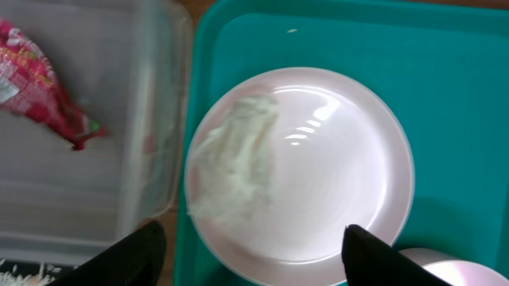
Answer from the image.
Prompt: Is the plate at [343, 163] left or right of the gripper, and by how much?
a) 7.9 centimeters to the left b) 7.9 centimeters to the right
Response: b) 7.9 centimeters to the right

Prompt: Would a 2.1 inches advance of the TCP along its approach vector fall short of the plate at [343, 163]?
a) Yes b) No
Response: a) Yes

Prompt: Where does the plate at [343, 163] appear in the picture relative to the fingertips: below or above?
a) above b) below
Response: a) above

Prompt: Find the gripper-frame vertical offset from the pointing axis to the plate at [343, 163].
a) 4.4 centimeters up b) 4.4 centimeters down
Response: b) 4.4 centimeters down

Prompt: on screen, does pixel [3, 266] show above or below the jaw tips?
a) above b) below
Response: b) below

